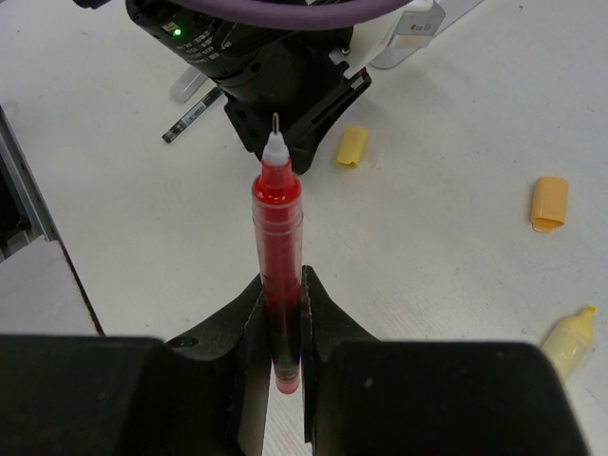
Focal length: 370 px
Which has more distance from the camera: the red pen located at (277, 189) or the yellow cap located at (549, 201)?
yellow cap
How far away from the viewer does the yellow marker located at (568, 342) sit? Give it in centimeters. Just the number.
26.5
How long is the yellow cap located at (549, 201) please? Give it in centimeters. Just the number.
4.7
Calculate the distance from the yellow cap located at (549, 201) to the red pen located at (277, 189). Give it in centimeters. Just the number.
30.6
